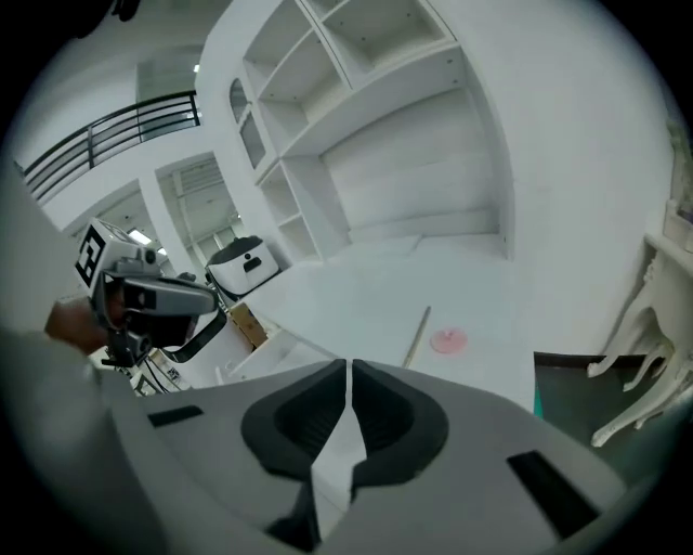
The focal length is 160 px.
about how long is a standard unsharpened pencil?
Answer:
a standard new pencil is about 19 cm long, or roughly 7.5 inches.
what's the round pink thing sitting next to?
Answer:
it's on the desk next to a thin, pale stick.
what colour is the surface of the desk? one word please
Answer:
white
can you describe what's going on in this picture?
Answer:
a gripper is pointed at a white desk with built-in shelves above it, and a thin stick and a round pink item are lying on the desk. on the left there's another handheld device with a black and white square marker on it, and a black and white appliance behind it. a dark railing runs along an upper level in the background, and some ornate white furniture legs show on the right.
If I'm looking through this camera, how far away is the stick at pixel <417, 335>?
Answer:
around 253 millimeters
